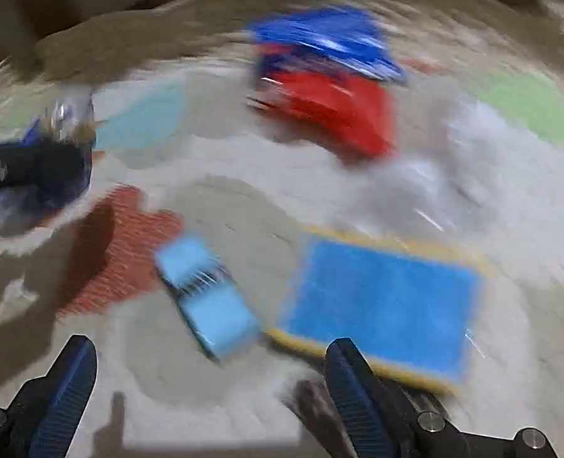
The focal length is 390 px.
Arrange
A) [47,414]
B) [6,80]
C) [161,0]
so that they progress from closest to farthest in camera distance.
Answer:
1. [47,414]
2. [161,0]
3. [6,80]

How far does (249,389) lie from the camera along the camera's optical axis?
0.16m

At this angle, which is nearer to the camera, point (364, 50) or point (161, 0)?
point (364, 50)

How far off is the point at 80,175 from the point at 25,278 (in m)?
0.13

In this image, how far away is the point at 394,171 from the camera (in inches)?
6.76

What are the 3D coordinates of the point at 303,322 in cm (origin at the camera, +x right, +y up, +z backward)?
(0.9, -3.8, -15.5)

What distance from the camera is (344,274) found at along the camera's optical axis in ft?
0.53

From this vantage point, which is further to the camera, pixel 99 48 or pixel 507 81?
pixel 99 48

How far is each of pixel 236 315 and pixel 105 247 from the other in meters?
0.11

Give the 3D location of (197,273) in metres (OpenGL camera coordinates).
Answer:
(-0.039, -0.021, -0.177)

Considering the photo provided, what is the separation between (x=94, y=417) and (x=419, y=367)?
0.15m

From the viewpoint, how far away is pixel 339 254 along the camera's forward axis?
166mm

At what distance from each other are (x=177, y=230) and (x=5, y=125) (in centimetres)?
37.4

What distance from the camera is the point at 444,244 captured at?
0.584 feet

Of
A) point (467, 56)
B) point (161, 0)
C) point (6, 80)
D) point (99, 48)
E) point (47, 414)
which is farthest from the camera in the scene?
point (6, 80)

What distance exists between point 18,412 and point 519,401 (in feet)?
0.57

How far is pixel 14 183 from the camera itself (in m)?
0.13

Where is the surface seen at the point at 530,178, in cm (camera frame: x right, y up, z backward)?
(14.4, 2.9, -18.6)

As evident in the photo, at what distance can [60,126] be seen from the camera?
142 mm

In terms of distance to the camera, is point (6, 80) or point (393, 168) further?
point (6, 80)

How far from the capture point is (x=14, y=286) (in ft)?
0.73

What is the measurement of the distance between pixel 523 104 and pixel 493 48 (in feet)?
0.23

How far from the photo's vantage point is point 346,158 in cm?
22.1
